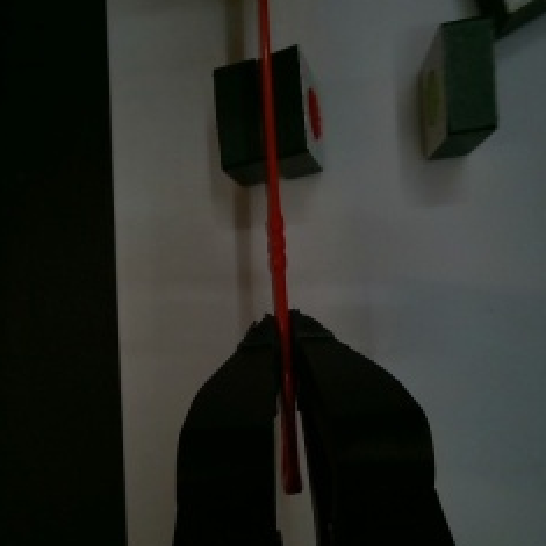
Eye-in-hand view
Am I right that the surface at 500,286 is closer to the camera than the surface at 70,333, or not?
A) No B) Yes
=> B
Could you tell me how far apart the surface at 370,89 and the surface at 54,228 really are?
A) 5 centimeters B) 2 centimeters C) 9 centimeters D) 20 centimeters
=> D
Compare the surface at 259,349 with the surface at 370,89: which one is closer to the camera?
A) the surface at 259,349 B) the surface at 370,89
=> A
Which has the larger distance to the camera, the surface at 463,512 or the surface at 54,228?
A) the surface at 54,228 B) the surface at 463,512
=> A
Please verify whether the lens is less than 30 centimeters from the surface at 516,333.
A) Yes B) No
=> A
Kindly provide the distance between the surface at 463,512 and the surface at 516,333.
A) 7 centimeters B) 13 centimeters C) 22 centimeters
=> A
